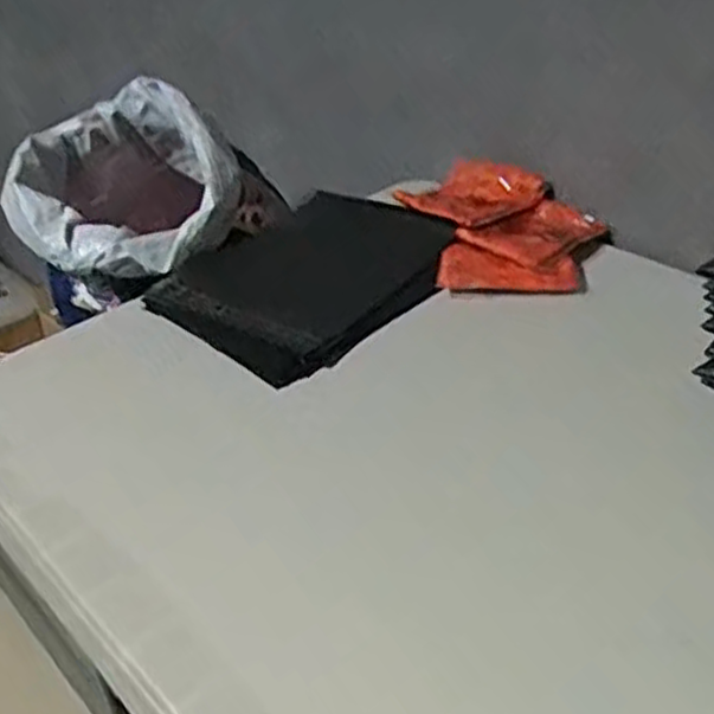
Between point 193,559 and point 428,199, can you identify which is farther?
point 428,199

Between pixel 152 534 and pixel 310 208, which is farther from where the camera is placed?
pixel 310 208

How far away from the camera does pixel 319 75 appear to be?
1124mm

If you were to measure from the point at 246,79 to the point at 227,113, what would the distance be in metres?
0.048

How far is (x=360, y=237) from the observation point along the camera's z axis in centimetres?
86.6

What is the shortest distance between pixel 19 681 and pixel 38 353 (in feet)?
3.186

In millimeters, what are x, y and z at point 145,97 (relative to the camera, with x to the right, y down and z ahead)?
(-246, -301, 1027)

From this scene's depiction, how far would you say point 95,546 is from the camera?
2.366 ft

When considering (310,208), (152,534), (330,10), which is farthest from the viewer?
(330,10)

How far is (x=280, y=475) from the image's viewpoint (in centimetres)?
75.5

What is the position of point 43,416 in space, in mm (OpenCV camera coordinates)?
(-261, 49, 728)

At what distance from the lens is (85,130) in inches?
40.96

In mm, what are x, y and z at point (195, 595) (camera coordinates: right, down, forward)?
(-137, 203, 742)

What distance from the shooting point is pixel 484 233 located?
856 millimetres

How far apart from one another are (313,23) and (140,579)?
2.304 ft

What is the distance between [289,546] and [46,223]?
413mm

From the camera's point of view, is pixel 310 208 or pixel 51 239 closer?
pixel 51 239

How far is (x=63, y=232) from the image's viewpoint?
87.7 cm

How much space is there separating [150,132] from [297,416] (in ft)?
1.644

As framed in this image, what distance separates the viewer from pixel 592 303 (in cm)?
79.9

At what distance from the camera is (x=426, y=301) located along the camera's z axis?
0.803m

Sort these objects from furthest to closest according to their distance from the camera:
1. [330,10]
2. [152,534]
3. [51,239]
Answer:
1. [330,10]
2. [51,239]
3. [152,534]

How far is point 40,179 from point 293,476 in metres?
0.539
